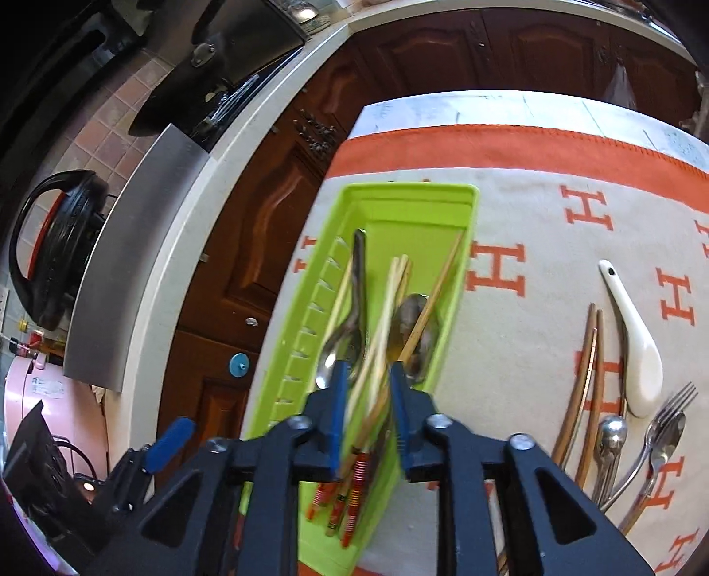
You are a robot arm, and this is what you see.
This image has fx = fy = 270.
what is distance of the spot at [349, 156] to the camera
311 millimetres
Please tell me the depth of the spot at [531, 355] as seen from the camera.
161 millimetres
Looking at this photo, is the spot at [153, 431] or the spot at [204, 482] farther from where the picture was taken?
The spot at [153, 431]
